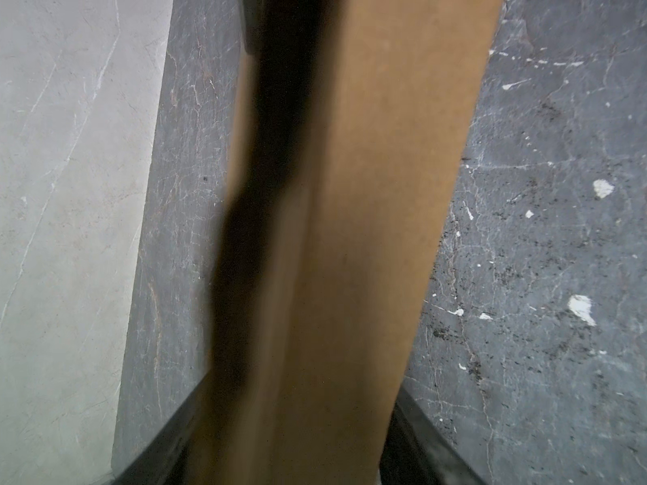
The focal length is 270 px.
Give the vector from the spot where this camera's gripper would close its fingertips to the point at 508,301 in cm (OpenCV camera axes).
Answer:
(10.6, -1.8, 5.9)

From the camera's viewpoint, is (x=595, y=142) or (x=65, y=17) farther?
(x=65, y=17)

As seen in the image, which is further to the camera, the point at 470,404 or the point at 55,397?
the point at 55,397

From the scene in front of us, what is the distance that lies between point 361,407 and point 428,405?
0.135m

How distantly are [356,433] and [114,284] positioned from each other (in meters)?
0.527

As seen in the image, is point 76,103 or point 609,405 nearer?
point 609,405

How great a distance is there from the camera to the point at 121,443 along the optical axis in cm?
45.1

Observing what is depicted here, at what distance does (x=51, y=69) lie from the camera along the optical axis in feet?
1.060

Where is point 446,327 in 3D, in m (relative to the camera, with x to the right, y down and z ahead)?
(0.072, 0.046, 0.171)

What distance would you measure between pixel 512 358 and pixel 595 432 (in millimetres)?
37

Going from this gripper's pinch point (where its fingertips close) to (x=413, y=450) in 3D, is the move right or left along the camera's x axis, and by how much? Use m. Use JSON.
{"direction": "right", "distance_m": 0.030}

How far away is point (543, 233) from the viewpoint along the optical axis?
14.7 cm

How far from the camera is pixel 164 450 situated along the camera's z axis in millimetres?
63

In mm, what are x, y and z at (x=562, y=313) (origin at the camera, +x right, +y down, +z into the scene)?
(113, 31, 143)

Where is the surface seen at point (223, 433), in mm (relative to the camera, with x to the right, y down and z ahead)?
(-31, 54, 82)

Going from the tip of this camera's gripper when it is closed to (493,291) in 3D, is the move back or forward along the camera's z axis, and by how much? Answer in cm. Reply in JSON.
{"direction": "forward", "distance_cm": 6.2}

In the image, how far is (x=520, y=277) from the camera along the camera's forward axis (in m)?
0.152

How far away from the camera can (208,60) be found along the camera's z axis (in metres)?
0.324

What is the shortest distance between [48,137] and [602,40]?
552 mm

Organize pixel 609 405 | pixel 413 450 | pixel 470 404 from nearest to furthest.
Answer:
pixel 413 450
pixel 609 405
pixel 470 404

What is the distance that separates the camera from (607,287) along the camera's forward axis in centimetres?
13.5

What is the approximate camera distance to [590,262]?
13.8cm

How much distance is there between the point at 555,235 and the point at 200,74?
39.1cm

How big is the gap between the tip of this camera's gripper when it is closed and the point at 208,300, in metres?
0.249

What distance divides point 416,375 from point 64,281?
504mm

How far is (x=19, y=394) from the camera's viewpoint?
37.6cm

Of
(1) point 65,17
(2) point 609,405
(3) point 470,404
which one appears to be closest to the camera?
(2) point 609,405
